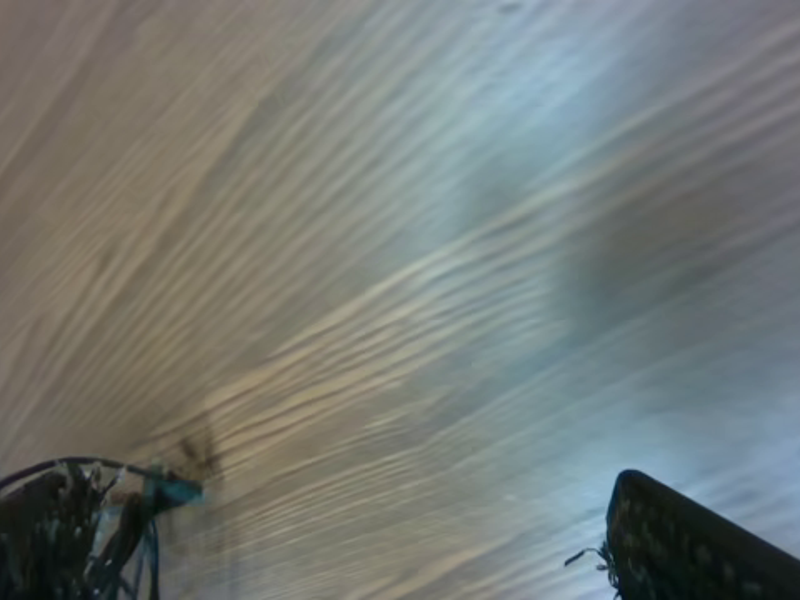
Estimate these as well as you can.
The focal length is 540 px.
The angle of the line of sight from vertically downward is 23 degrees.
